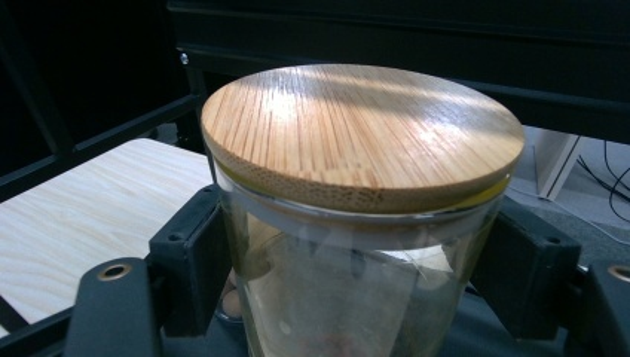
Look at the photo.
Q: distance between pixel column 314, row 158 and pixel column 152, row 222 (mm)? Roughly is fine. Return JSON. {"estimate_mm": 359}
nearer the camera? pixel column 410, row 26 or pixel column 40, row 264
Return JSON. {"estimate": "pixel column 410, row 26"}
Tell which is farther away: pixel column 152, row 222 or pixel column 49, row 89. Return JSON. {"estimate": "pixel column 152, row 222"}
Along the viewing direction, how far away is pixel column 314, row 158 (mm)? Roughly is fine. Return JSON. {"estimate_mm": 51}
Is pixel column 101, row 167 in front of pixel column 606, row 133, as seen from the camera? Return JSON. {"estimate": false}
